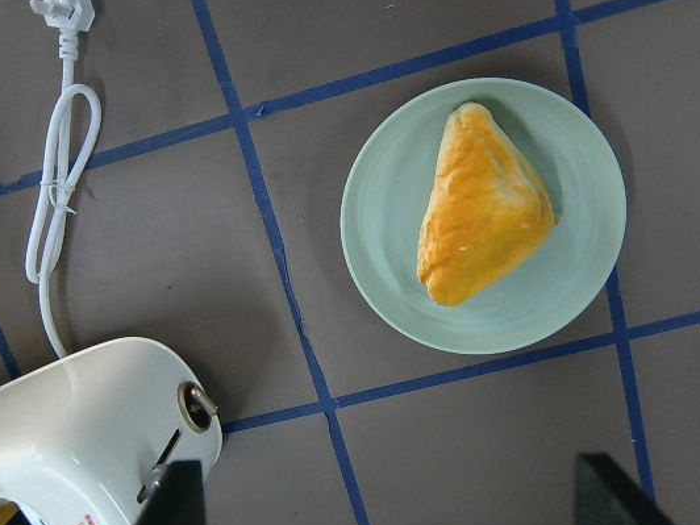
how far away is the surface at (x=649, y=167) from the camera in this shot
about 44.1 cm
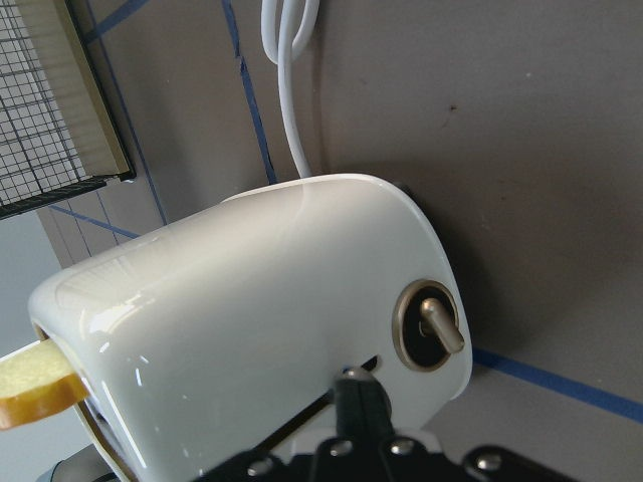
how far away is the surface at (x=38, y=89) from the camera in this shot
about 63.3 cm
